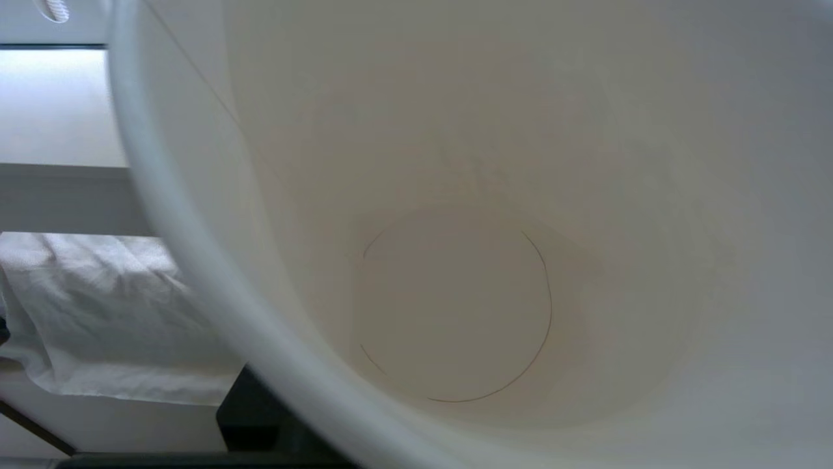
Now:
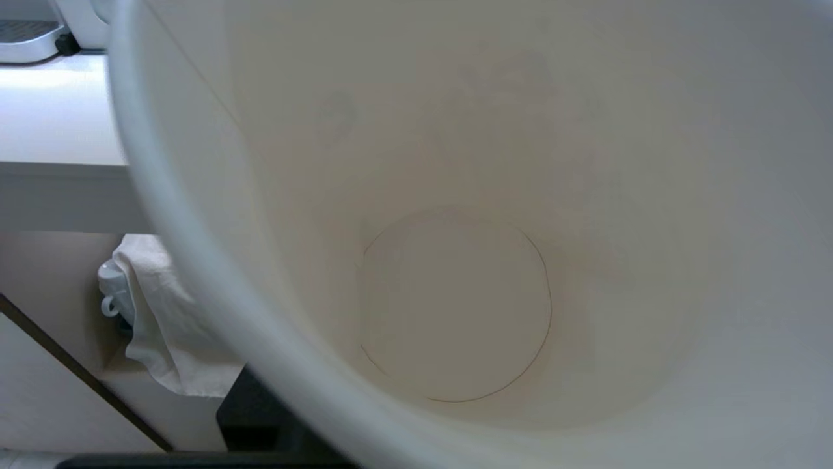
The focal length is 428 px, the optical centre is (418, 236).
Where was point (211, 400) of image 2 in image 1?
[93, 400]
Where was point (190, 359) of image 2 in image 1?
[70, 358]
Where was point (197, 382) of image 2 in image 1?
[75, 381]
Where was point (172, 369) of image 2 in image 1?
[49, 367]
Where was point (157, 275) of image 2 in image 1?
[29, 273]
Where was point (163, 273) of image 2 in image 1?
[34, 272]
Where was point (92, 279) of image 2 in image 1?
out of view
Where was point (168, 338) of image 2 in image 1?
[46, 337]
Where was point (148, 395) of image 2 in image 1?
[28, 395]
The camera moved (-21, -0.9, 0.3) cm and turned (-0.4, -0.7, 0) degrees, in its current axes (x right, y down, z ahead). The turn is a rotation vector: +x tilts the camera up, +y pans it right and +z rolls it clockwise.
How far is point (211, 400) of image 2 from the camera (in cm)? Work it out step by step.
Same point in image 1: (93, 400)
Lens distortion: small
With the camera's turn undone = (93, 400) rotated by (0.4, 0.7, 0) degrees = (102, 395)
Shift in x = 102 - 211 = -109 px
Pixels from centre = 102 - 418 = -316 px
Depth = (focal length · move right - pixels from centre · move ahead) / shift = (428 · (-21) - (-316) · 0.3) / (-109) = (-8988 - (-94.8)) / (-109) = -8893.2 / (-109) = 81.6 cm
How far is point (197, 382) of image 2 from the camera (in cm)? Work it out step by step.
Same point in image 1: (75, 381)
Lens distortion: small
With the camera's turn undone = (75, 381) rotated by (0.4, 0.7, 0) degrees = (84, 376)
Shift in x = 84 - 197 = -113 px
Pixels from centre = 84 - 418 = -334 px
Depth = (focal length · move right - pixels from centre · move ahead) / shift = (428 · (-21) - (-334) · 0.3) / (-113) = (-8988 - (-100.2)) / (-113) = -8887.8 / (-113) = 78.7 cm
